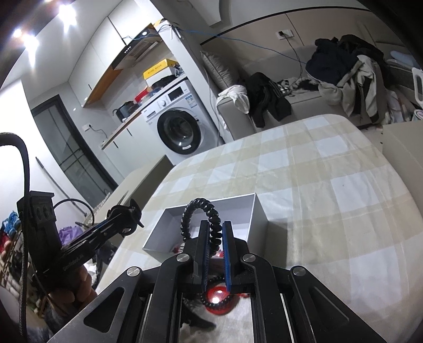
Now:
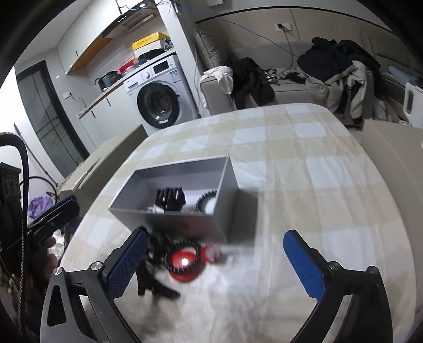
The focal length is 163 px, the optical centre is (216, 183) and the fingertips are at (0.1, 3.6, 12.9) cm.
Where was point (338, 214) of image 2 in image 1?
[365, 237]
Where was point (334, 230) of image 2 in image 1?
[361, 254]
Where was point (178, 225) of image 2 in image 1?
[212, 265]
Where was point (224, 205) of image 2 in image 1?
[255, 239]
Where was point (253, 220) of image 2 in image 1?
[284, 252]
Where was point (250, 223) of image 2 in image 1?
[281, 256]
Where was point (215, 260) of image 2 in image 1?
[248, 294]
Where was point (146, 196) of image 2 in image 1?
[179, 233]
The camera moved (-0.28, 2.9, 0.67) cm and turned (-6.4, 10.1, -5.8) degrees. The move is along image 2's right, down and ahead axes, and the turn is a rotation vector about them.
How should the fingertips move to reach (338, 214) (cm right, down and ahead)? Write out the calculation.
Same point in image 1: (365, 237)
Lens distortion: too large to triangulate
Depth ≈ 16.6 cm
Right of the camera ≈ 16.0 cm
Down from the camera ≈ 4.1 cm
From the fingertips = (right, down, depth) - fingertips = (16.0, 4.1, 16.6) - (0.1, 3.6, 12.9) = (15.9, 0.5, 3.7) cm
Between the fingers? no
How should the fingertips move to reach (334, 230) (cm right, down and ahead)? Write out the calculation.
Same point in image 1: (361, 254)
Lens distortion: too large to triangulate
Depth ≈ 15.5 cm
Right of the camera ≈ 14.5 cm
Down from the camera ≈ 5.8 cm
From the fingertips = (right, down, depth) - fingertips = (14.5, 5.8, 15.5) - (0.1, 3.6, 12.9) = (14.4, 2.2, 2.6) cm
Between the fingers? no
